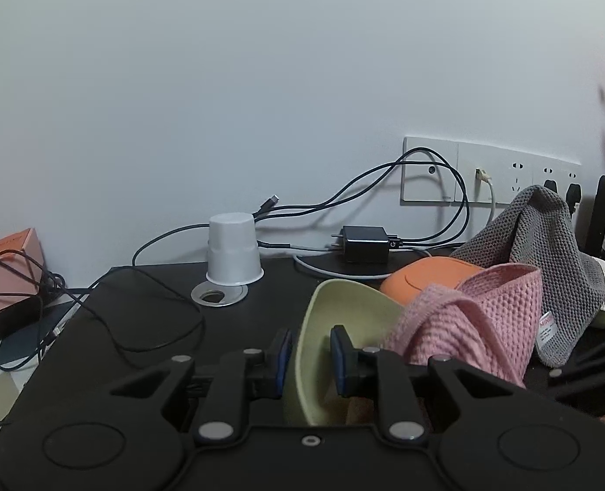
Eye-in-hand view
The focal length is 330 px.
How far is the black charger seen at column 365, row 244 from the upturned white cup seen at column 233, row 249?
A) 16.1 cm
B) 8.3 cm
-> A) 16.1 cm
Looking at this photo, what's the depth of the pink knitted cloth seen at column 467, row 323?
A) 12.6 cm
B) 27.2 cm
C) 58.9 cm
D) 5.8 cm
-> A) 12.6 cm
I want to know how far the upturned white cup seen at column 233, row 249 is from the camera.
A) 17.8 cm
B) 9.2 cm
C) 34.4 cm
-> C) 34.4 cm
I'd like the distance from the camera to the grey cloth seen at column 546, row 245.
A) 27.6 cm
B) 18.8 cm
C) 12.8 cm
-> A) 27.6 cm
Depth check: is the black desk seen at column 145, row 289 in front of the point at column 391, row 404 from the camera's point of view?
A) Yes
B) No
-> B) No
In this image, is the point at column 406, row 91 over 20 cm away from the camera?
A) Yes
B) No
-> A) Yes
